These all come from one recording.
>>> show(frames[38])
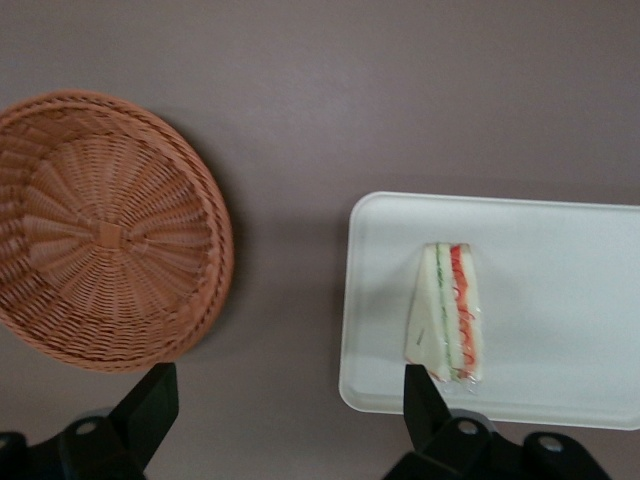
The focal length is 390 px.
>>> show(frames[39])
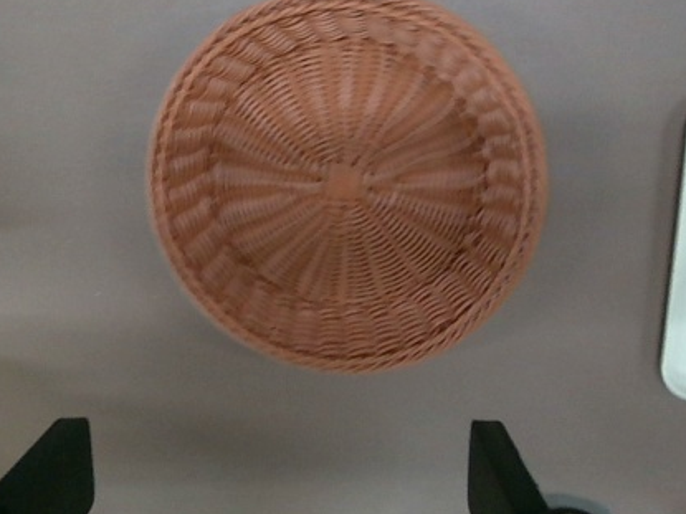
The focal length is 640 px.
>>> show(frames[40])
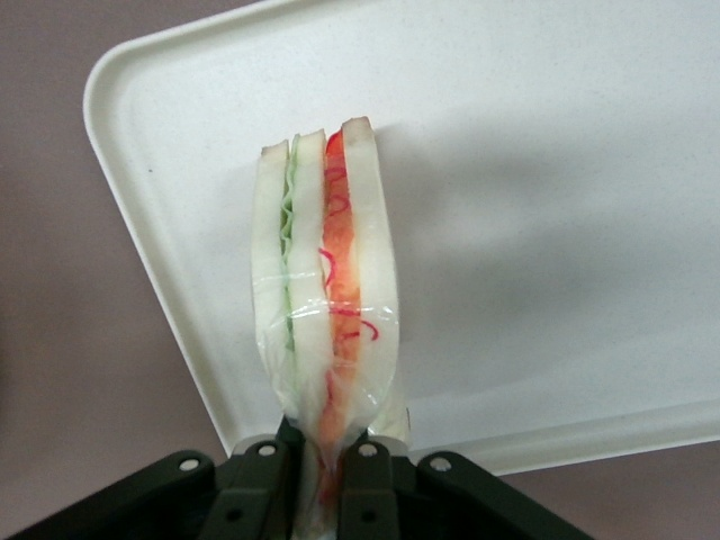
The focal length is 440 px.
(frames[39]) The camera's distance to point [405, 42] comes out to 46 centimeters.
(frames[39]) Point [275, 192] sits 52 centimeters from the camera.
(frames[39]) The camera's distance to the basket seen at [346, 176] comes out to 51 centimeters.
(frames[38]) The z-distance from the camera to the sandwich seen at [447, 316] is 37 centimeters.
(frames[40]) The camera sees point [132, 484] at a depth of 10 centimeters.
